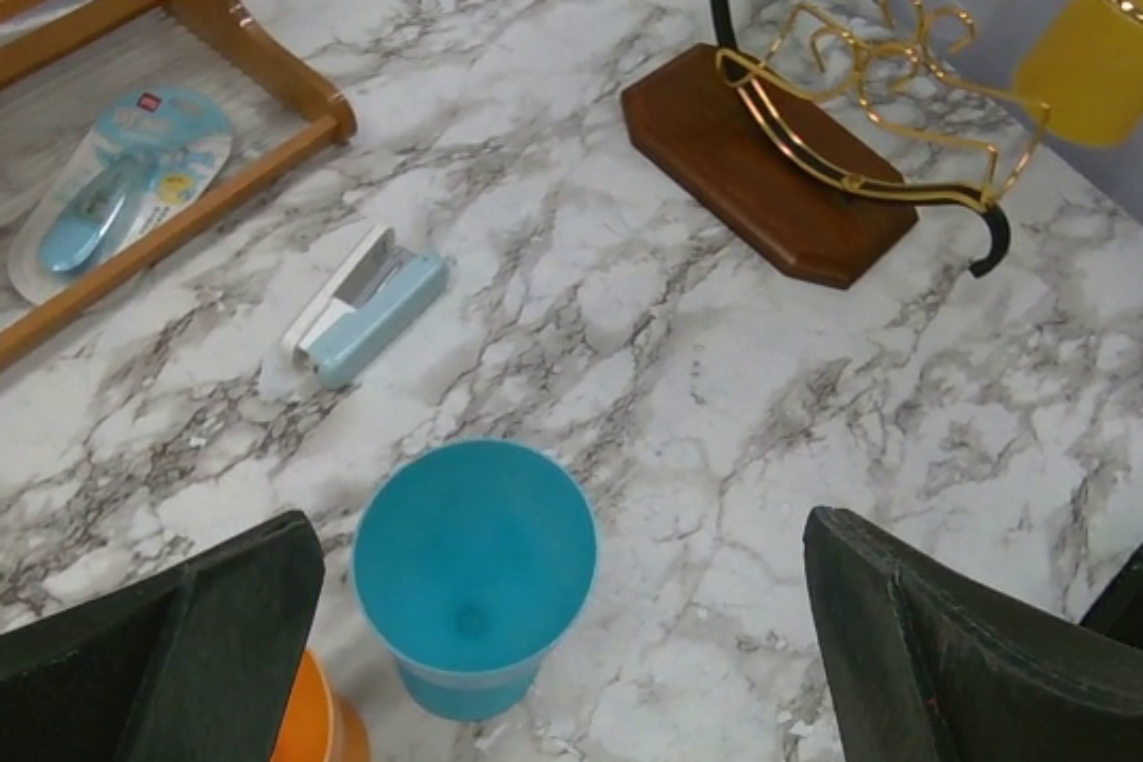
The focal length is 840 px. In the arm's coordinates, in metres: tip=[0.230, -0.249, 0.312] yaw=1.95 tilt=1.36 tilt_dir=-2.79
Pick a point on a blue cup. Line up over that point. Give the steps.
Blue cup: at (477, 541)
Spot straight below the gripper: (508, 682)
Offset right in the image ≈ -0.012 m
Offset up in the image ≈ 0.065 m
Image right, in the arm's axes = (cos(yaw), sin(yaw)) = (cos(1.95), sin(1.95)) = (-0.370, 0.929)
Image up, in the arm's axes = (-sin(yaw), cos(yaw)) = (-0.929, -0.370)
Move = offset right × image right + offset up × image up = -0.012 × (-0.370, 0.929) + 0.065 × (-0.929, -0.370) = (-0.056, -0.035) m
Goal = tip + move = (0.230, -0.249) + (-0.056, -0.035) = (0.174, -0.284) m
Distance to move = √((-0.056)² + (-0.035)²) = 0.066 m
Lined up before the move (within 0.02 m)? 0.066 ≥ 0.02, so no
